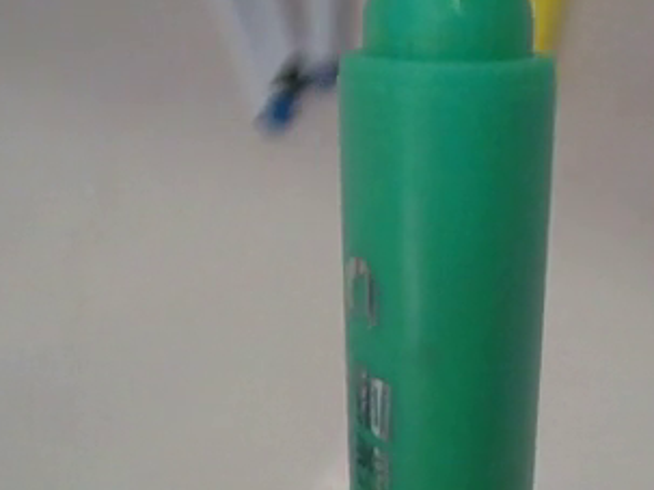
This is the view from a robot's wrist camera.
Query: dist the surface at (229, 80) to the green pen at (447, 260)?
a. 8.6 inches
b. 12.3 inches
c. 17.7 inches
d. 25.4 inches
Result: a
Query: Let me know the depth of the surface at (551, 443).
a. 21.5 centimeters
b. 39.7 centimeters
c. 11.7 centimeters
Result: a
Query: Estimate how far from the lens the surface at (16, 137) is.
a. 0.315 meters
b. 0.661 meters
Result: a
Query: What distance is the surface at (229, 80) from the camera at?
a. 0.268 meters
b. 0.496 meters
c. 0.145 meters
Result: a
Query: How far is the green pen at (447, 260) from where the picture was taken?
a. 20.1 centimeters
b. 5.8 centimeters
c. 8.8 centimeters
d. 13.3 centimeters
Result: b
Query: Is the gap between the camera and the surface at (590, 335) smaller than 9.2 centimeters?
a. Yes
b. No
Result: b
